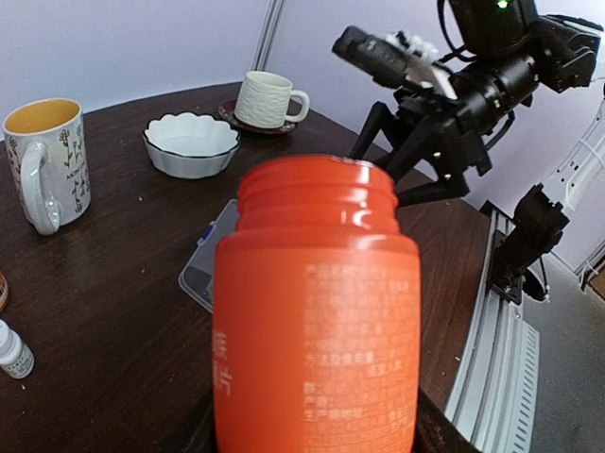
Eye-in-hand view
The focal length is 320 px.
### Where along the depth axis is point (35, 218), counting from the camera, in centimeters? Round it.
Maybe 21 centimeters.

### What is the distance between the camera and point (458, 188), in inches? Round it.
It's roughly 9 inches from the lens.

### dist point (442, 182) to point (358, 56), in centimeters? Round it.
My estimate is 11 centimeters.

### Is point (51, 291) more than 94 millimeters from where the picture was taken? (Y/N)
Y.

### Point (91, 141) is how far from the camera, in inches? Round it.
The depth is 16 inches.

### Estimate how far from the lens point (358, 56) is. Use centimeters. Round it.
Roughly 19 centimeters from the viewpoint.

